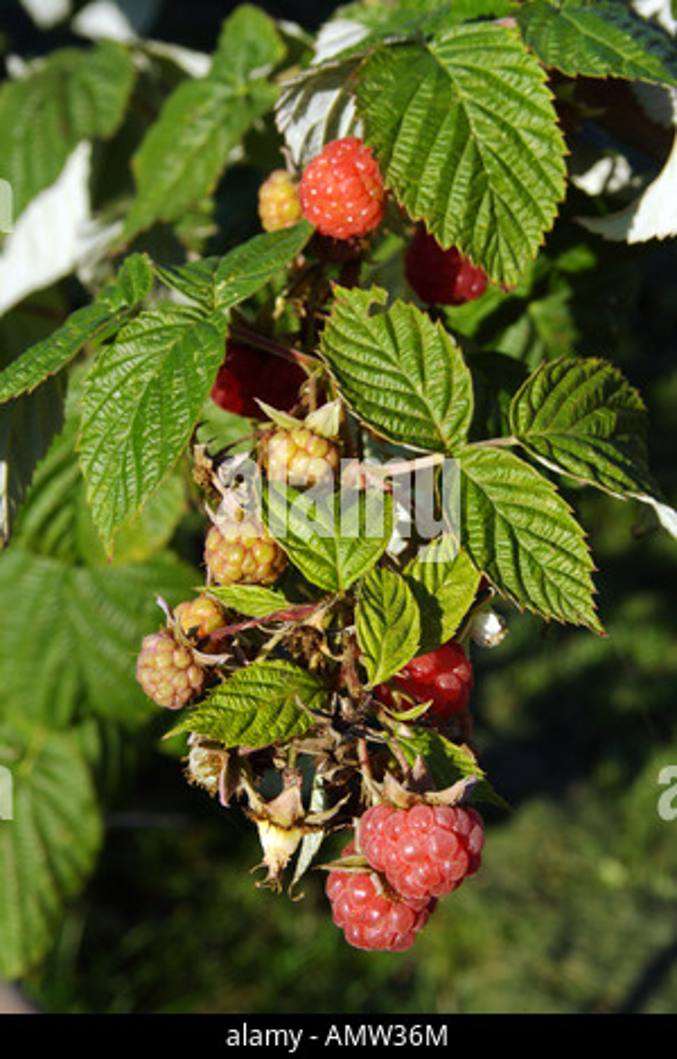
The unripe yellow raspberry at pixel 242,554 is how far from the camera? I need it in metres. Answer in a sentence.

The distance from the camera to the unripe yellow raspberry at pixel 242,554 is 0.263 meters.

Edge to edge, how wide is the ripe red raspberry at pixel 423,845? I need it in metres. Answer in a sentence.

In reality, the ripe red raspberry at pixel 423,845 is 0.019 meters wide.

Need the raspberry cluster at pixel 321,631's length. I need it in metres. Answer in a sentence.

The longest side of the raspberry cluster at pixel 321,631 is approximately 0.126 meters.

